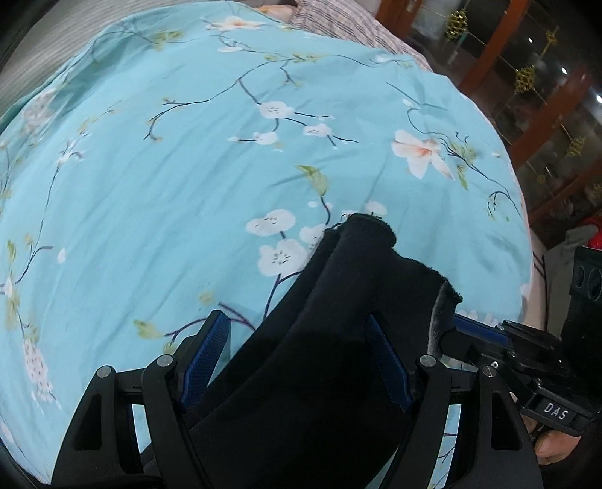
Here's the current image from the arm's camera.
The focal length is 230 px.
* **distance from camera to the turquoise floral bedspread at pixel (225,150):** 152 mm.
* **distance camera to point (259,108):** 170 mm.
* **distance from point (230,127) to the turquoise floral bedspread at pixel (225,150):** 26 mm.
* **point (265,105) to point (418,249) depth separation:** 26 mm.
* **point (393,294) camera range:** 118 mm.
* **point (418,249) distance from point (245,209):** 120 mm.
